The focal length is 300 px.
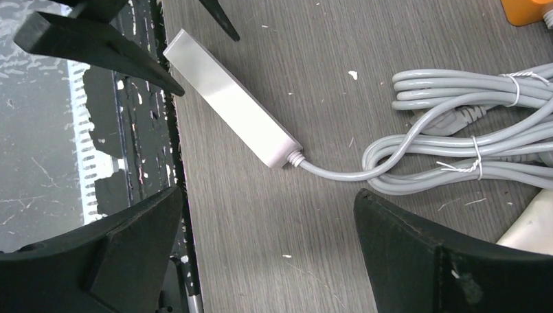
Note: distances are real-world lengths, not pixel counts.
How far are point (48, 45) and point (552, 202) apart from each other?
1.167ft

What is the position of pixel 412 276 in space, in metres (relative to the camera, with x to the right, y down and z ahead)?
(0.040, 0.036, 0.088)

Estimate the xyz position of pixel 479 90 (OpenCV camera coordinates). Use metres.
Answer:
(0.157, -0.051, 0.230)

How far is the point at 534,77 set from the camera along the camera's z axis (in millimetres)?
230

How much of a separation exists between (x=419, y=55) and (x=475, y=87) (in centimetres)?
6.2

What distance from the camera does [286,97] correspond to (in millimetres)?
297

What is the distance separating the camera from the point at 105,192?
1.091 ft

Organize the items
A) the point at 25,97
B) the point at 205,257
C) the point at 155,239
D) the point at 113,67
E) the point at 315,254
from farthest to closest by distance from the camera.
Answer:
1. the point at 25,97
2. the point at 205,257
3. the point at 315,254
4. the point at 113,67
5. the point at 155,239

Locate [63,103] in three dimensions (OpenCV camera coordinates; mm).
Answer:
(-263, -66, 359)

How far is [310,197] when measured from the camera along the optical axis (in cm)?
28.3

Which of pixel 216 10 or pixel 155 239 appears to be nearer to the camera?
pixel 155 239

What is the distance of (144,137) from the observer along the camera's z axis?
33.1 cm

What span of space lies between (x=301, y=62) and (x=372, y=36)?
0.071 metres

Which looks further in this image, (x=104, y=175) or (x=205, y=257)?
(x=104, y=175)

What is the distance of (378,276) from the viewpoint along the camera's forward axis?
0.116 metres

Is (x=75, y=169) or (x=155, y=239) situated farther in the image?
(x=75, y=169)

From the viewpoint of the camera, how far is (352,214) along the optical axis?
27.3 centimetres

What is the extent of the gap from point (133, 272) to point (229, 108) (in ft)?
0.588

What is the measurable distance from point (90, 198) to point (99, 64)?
8.14 inches

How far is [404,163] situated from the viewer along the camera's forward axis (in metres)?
0.267

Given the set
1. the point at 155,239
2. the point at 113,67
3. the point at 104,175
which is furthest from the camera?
the point at 104,175

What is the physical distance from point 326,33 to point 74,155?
0.320 meters

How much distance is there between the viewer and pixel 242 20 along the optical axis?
1.038 feet
